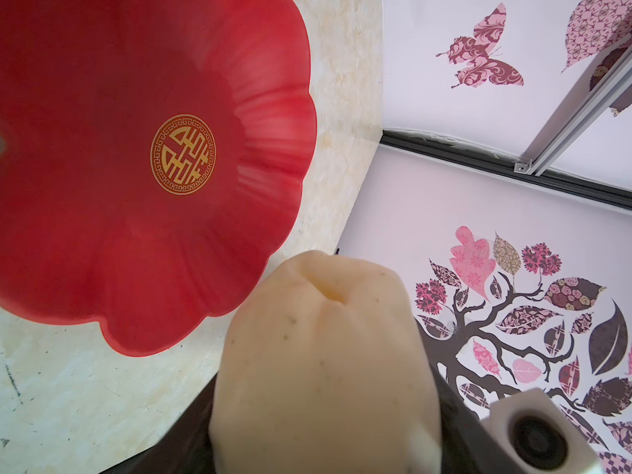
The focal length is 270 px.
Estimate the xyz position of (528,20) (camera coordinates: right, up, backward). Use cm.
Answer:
(37.6, 35.8, -44.5)

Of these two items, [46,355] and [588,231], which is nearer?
[46,355]

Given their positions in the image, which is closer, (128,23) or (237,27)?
(128,23)

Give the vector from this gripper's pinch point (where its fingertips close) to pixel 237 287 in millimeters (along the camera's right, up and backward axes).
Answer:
(-80, 0, -173)

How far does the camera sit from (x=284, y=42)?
0.210 meters

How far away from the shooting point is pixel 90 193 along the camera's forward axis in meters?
0.160

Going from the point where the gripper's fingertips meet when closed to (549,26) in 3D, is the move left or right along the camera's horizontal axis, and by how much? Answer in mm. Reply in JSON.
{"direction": "right", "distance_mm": 403}

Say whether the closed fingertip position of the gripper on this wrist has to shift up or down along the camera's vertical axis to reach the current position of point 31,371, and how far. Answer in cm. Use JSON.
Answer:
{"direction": "down", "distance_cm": 3.1}

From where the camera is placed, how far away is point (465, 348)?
0.619m

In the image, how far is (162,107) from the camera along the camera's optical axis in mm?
182

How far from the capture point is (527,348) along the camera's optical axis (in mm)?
581

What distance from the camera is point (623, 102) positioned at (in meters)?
0.469

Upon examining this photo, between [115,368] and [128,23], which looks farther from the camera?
[115,368]

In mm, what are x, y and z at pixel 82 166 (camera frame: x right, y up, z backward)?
(-131, 37, -150)

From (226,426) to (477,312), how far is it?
0.710 meters

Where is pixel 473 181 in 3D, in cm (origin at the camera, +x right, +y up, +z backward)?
(44.6, 14.7, -73.4)

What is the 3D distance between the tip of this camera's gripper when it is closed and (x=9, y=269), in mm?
126

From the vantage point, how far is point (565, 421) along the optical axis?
0.127 m

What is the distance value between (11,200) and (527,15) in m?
0.685

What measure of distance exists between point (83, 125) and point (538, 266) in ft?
2.697

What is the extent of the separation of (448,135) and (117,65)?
808 millimetres

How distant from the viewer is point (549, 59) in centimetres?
47.8

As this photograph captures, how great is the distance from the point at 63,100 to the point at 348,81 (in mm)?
410

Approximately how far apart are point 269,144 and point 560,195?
769 millimetres

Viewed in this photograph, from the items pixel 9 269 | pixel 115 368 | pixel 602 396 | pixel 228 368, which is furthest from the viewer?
pixel 602 396

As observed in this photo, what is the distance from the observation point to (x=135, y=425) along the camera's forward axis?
0.270 metres

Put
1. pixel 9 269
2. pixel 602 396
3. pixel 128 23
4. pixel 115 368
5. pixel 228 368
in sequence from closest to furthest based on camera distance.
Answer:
pixel 228 368 < pixel 9 269 < pixel 128 23 < pixel 115 368 < pixel 602 396
